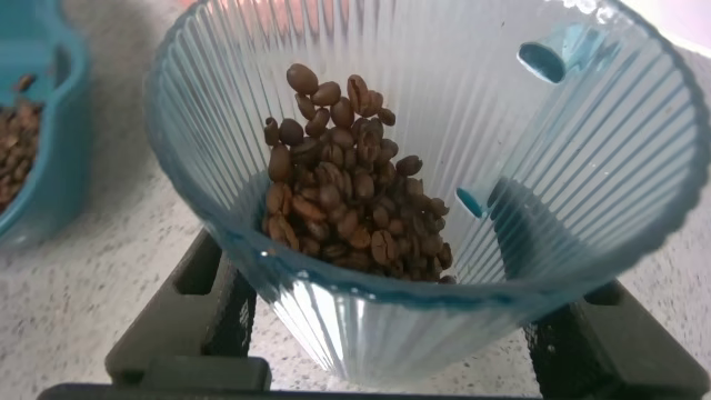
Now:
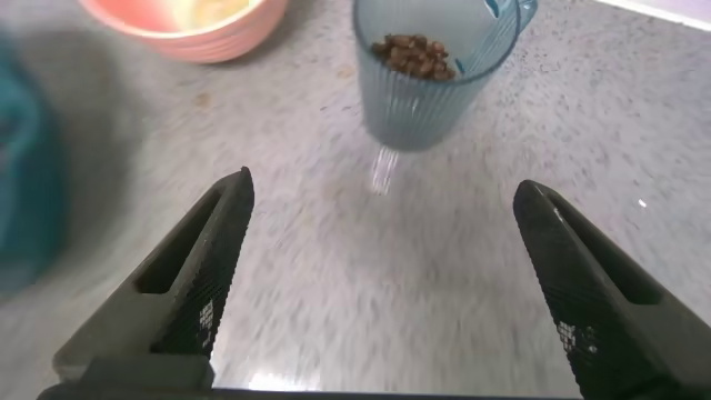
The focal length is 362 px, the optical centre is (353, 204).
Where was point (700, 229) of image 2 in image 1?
[706, 241]
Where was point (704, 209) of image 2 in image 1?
[710, 223]
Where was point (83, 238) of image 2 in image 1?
[103, 201]
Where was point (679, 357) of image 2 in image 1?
on the gripper
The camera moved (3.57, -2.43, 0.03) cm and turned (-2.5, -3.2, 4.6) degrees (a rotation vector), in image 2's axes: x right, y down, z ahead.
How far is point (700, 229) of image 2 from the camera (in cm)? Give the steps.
Match in image 1: (706, 241)
Lens distortion: small
With the camera's turn undone = (706, 241) rotated by (2.5, 3.2, -4.6) degrees = (748, 196)
Parallax in x = 748 - 700 = 48 px
Pixels from centre = 748 - 353 = 395 px
Depth = (focal length * move right - pixels from centre * move ahead) / parallax = (362 * 3.57 - 395 * 0.03) / 48 = (1292.34 - 11.85) / 48 = 1280.49 / 48 = 26.7 cm
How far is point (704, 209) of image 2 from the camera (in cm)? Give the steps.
Match in image 1: (710, 223)
Lens distortion: small
With the camera's turn undone = (710, 223) rotated by (2.5, 3.2, -4.6) degrees = (752, 177)
Parallax in x = 752 - 704 = 48 px
Pixels from centre = 752 - 353 = 399 px
Depth = (focal length * move right - pixels from centre * move ahead) / parallax = (362 * 3.57 - 399 * 0.03) / 48 = (1292.34 - 11.97) / 48 = 1280.37 / 48 = 26.7 cm
